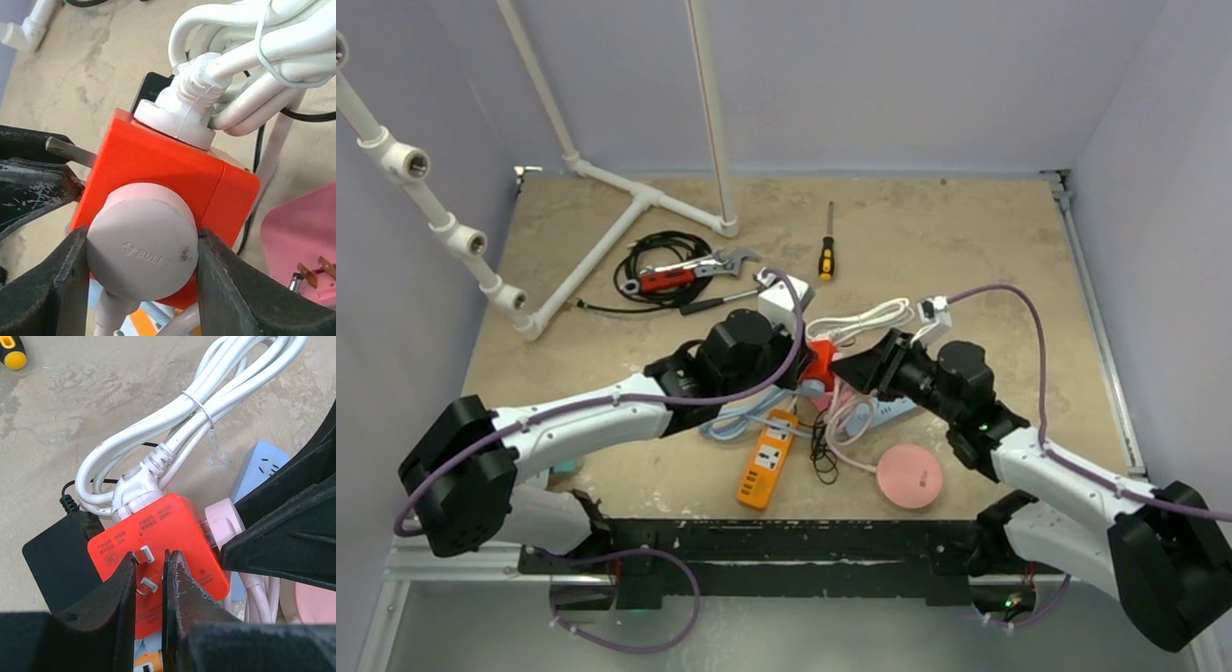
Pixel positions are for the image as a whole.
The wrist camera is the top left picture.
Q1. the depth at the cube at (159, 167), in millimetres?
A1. Somewhere near 154 millimetres.

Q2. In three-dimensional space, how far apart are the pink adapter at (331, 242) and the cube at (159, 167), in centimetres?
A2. Around 11.4 centimetres.

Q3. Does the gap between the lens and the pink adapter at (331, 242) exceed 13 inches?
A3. no

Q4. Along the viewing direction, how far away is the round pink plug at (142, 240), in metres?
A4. 0.133 metres from the camera.

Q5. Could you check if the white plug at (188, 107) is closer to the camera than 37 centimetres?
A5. yes

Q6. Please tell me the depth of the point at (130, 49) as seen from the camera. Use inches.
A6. About 17.0 inches.

